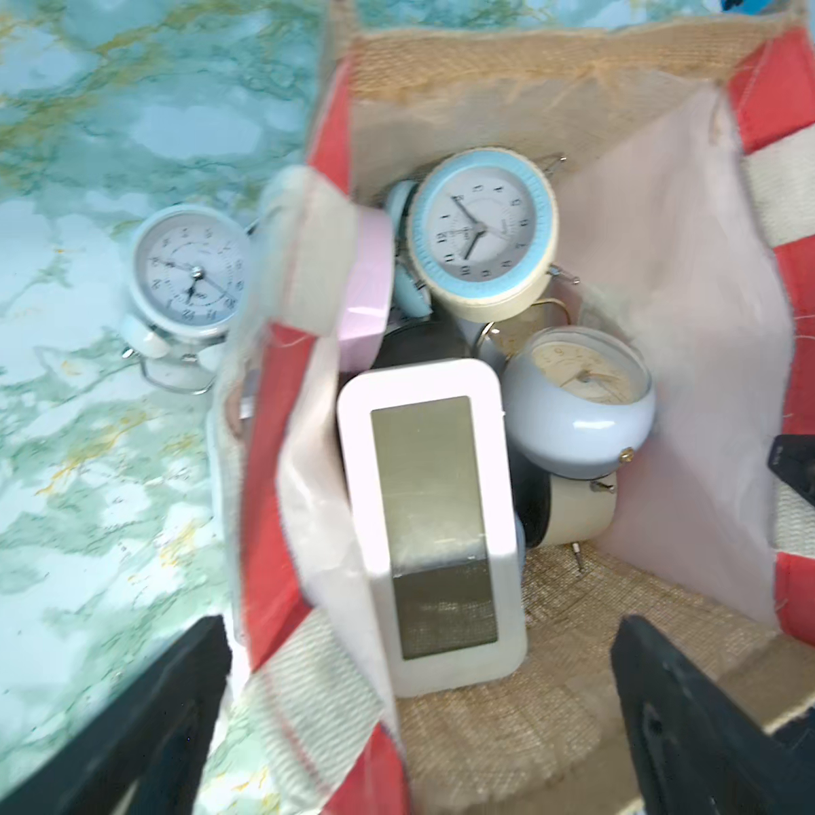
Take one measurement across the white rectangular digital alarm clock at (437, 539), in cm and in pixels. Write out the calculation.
Actual size ~ 14.4 cm
Edge pixels: (413, 365), (458, 686)
Apparent size = sqrt((458 - 413)**2 + (686 - 365)**2) = 324 px
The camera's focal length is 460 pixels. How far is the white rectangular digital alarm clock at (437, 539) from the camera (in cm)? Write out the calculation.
Distance from the camera = focal length * actual size / apparent size = 460 * 14.4 / 324 = 20.4 cm
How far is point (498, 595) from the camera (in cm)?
21.6
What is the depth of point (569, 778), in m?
0.162
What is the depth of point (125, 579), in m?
0.297
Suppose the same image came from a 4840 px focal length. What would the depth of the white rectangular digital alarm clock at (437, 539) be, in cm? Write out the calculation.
Distance from the camera = focal length * actual size / apparent size = 4840 * 14.4 / 324 = 215.1 cm
